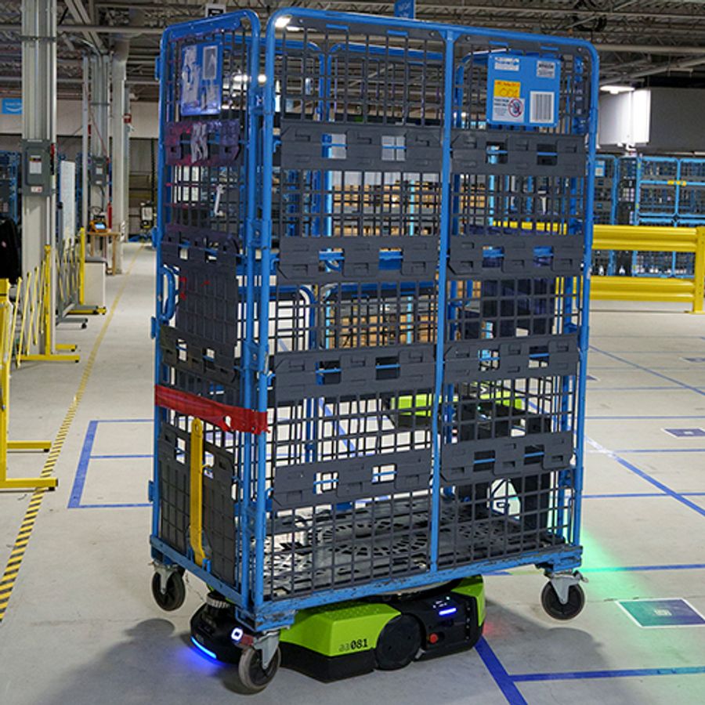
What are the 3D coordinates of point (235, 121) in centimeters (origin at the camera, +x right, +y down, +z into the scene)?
(-51, -101, 494)

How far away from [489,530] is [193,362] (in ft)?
5.59

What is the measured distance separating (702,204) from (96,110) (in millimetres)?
15115

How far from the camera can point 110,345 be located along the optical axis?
15.9 meters

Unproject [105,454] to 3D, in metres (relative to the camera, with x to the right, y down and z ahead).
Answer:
(-2.11, 0.87, 9.63)

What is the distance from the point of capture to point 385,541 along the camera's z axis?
5.70 metres

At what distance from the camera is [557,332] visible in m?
6.01

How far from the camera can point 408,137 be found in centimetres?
517

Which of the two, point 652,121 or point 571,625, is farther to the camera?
point 652,121

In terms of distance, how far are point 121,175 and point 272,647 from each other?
26.3 metres

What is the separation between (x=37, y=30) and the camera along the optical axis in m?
14.0

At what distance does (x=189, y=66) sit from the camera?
5.43 meters

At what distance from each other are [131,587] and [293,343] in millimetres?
2242

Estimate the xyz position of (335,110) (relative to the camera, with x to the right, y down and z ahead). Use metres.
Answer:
(-0.08, -1.20, 5.59)

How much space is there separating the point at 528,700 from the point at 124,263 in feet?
87.4

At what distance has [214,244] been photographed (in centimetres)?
538

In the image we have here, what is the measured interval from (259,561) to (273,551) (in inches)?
8.2

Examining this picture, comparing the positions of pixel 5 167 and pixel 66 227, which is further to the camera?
pixel 5 167

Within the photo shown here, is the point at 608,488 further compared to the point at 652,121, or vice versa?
the point at 652,121

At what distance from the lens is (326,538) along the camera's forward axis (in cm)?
579

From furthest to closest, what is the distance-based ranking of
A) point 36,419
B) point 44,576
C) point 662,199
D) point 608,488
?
point 662,199 → point 36,419 → point 608,488 → point 44,576

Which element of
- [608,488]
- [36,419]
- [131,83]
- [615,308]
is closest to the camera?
[608,488]

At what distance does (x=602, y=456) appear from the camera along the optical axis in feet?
32.9
